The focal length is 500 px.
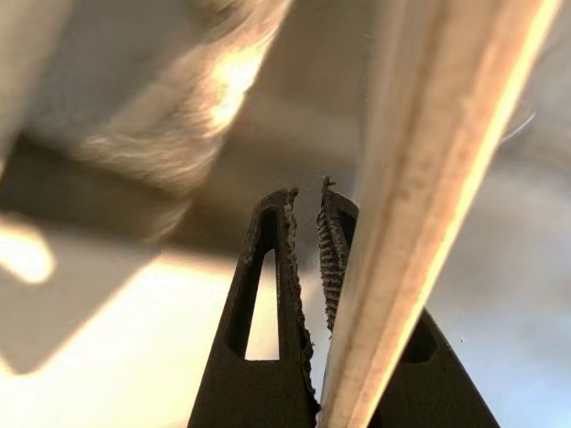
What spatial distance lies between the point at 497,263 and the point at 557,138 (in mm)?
155

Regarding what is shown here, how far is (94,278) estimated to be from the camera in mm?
287

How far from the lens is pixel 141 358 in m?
0.35

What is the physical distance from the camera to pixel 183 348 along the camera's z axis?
393mm

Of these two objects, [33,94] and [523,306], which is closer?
[33,94]

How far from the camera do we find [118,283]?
30.4cm

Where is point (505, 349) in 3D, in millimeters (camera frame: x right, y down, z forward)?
(237, 147, 547)

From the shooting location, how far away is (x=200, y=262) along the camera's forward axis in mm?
372

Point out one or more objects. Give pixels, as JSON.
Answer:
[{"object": "board", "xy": [433, 137]}]

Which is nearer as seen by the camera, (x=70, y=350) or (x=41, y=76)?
(x=41, y=76)

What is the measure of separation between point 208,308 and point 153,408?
0.09 m

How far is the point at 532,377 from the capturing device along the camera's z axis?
532 millimetres

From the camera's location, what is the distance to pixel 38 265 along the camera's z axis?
25.2cm

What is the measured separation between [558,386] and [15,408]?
19.90 inches

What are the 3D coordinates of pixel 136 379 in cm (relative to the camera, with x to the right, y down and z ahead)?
(-11.1, 12.3, 36.1)

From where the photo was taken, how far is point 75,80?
0.22 m

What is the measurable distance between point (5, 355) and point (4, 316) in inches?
1.06

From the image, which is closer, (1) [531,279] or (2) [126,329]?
(2) [126,329]
